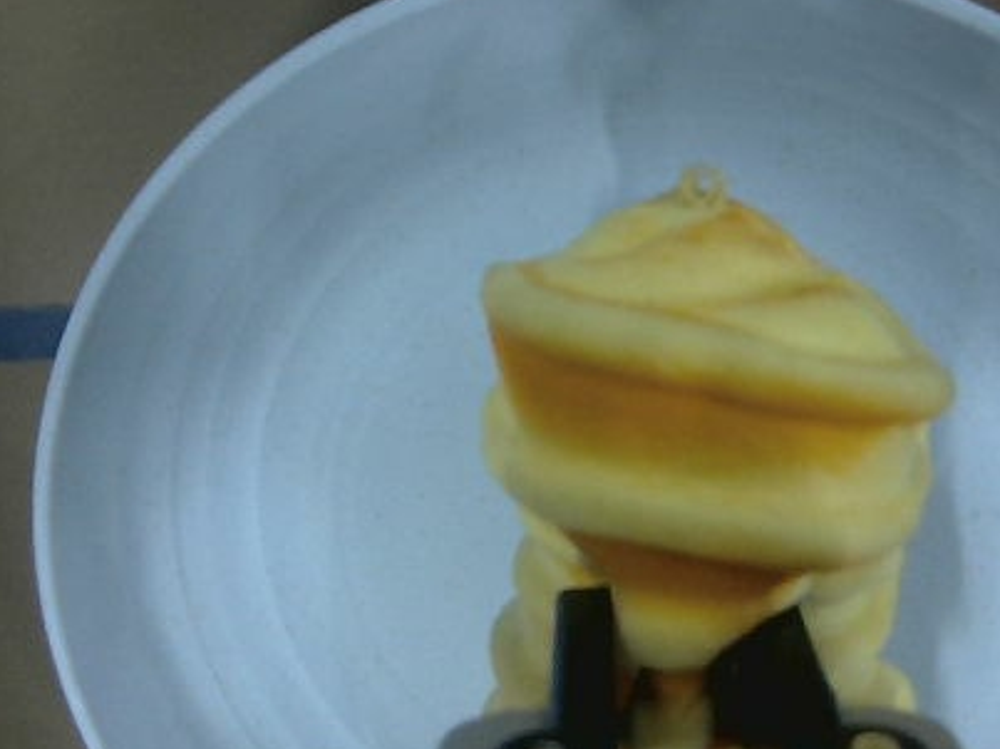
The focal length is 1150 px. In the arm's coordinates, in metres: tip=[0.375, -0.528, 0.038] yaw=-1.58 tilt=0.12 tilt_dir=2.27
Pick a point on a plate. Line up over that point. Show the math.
Plate: at (276, 531)
Where the gripper would land: (673, 663)
Gap right in the picture: about -0.071 m
Gap up in the picture: about -0.001 m
Picture right, in the arm's axes = (cos(yaw), sin(yaw)) = (cos(-1.58), sin(-1.58)) = (-0.009, -1.000)
Picture up, in the arm's axes = (-sin(yaw), cos(yaw)) = (1.000, -0.009)
Move = gap right * picture right + gap up * picture up = -0.071 * (-0.009, -1.000) + (-0.001) * (1.000, -0.009) = (0.000, 0.071) m
Target = tip + move = (0.375, -0.528) + (0.000, 0.071) = (0.375, -0.457) m
Distance to move = sqrt(0.000^2 + 0.071^2) = 0.071 m
Lined up to begin with (within 0.02 m)? 0.071 >= 0.02, so no
